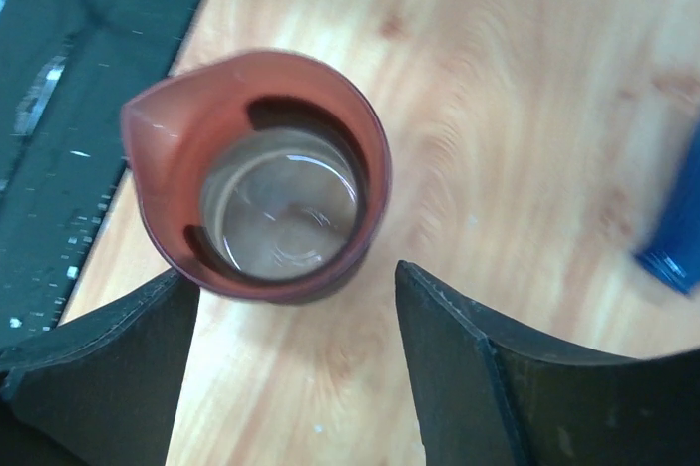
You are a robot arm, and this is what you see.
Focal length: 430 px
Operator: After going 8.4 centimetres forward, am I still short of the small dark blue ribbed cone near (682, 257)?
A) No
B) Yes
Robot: A
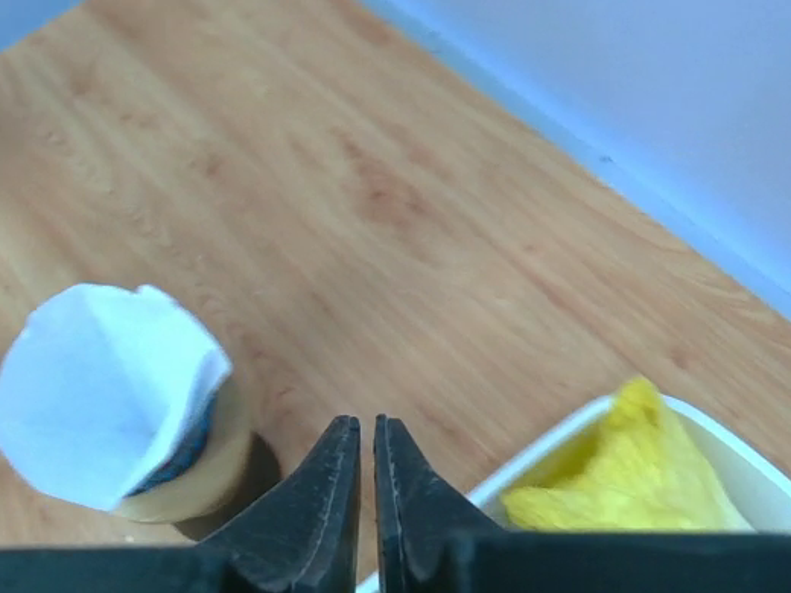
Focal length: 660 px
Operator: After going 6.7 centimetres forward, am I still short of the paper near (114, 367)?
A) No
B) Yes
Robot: B
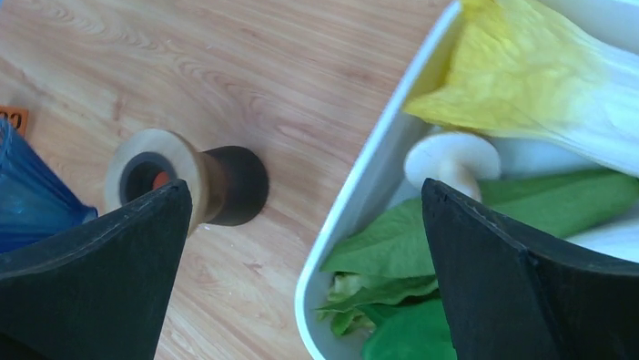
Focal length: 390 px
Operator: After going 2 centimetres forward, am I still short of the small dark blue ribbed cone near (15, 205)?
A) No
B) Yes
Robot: B
